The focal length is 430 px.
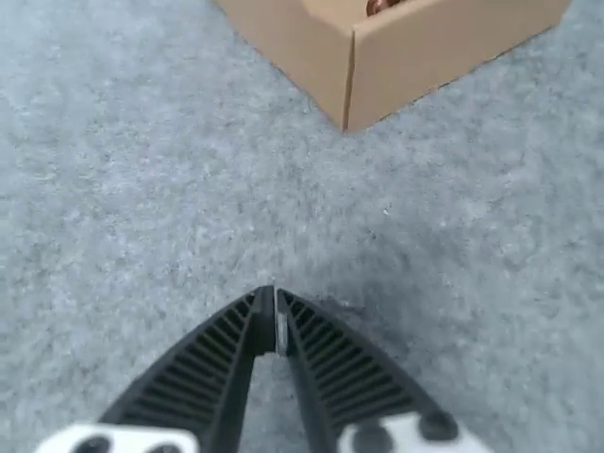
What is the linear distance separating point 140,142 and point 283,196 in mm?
92

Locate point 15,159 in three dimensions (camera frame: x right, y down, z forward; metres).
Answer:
(-0.159, -0.037, 0.239)

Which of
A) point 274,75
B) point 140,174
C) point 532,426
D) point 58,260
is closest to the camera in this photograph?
point 532,426

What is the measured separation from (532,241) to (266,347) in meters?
0.153

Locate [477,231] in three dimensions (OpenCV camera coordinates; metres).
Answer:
(0.087, 0.003, 0.210)

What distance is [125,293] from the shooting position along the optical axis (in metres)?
0.196

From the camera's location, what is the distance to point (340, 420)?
8.0 centimetres

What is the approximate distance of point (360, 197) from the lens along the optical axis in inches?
8.73

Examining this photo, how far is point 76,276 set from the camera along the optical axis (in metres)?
0.200

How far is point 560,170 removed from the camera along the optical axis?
229mm

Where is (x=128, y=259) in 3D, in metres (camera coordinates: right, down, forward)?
(-0.082, 0.016, 0.205)

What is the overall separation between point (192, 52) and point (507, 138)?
20.6 cm

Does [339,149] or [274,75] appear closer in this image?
[339,149]

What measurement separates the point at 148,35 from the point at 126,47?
0.71 inches

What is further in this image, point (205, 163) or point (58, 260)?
point (205, 163)

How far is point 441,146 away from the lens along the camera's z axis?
0.239 meters

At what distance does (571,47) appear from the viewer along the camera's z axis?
282 millimetres

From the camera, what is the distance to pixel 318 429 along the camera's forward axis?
8.3 centimetres

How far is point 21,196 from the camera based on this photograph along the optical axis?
0.738 ft

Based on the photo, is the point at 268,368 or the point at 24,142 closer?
the point at 268,368

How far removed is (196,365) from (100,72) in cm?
24.8

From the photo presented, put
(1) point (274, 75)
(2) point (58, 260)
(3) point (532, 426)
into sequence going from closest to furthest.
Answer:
(3) point (532, 426)
(2) point (58, 260)
(1) point (274, 75)

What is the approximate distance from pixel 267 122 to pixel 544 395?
193 millimetres
